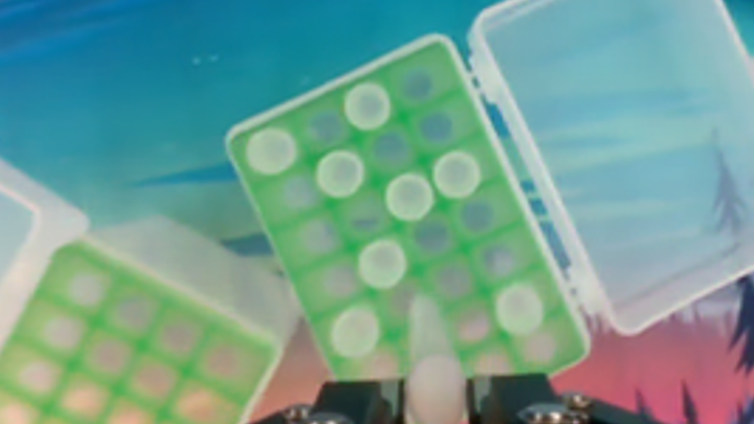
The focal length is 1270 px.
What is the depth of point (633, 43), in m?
0.576
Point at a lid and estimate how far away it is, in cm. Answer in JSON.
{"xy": [622, 86], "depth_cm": 57.6}
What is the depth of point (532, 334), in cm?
44.0
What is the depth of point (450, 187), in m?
0.434
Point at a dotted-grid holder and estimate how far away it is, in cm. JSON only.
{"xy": [371, 162], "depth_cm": 43.9}
